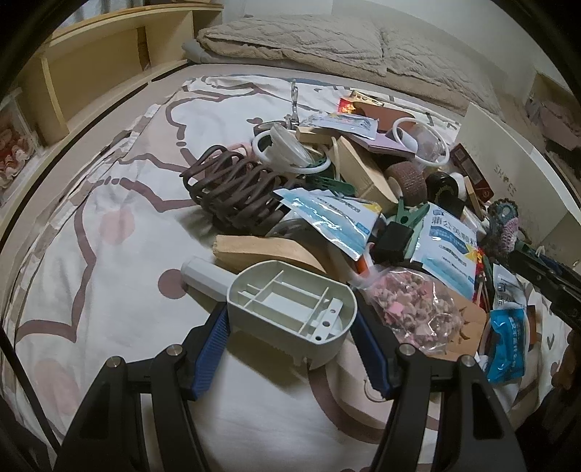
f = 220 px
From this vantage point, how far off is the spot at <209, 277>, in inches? The spot at <209, 277> sits about 5.0 in away.
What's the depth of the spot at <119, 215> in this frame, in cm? Approximately 16.3 cm.
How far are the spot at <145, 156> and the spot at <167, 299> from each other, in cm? roughly 18.7 cm
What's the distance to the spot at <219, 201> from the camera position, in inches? Maybe 5.7 in.
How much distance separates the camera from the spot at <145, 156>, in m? That's 0.210 m.
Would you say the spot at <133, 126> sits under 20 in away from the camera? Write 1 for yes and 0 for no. 1
